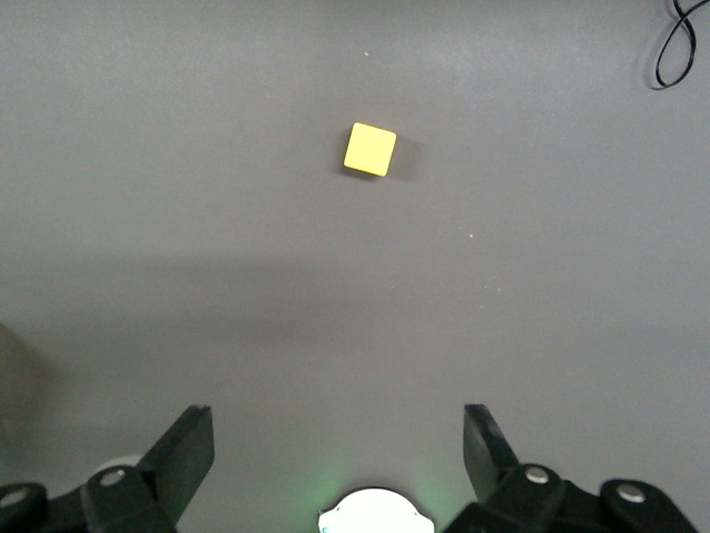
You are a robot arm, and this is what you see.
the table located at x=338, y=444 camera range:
66 centimetres
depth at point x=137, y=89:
53 centimetres
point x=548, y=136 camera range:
52 centimetres
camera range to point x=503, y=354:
61 centimetres
